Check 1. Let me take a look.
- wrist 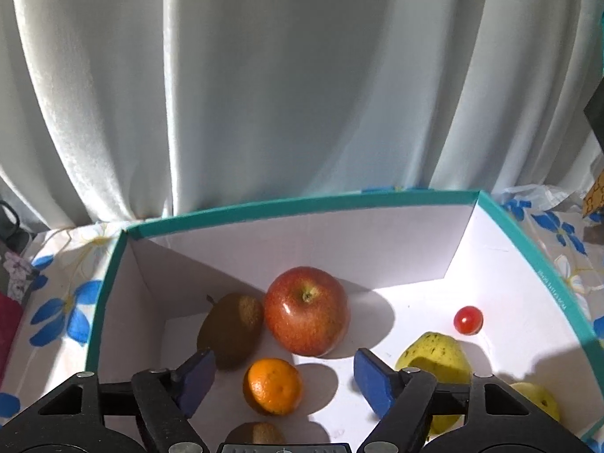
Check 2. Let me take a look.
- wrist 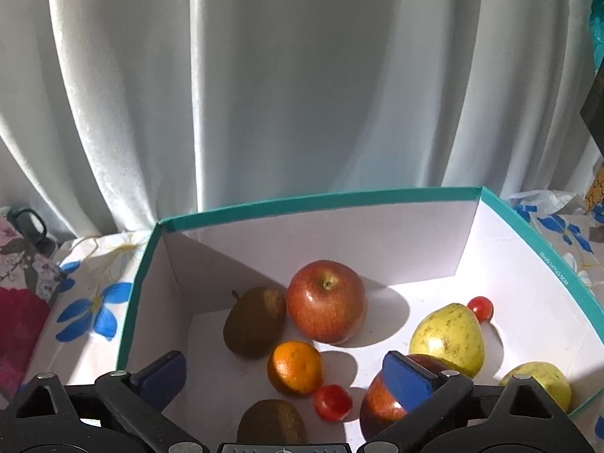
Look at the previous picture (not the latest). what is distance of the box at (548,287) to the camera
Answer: 17.5 cm
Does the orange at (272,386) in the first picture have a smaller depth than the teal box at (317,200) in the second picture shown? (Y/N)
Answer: Y
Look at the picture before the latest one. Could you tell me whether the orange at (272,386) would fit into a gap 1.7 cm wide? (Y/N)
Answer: N
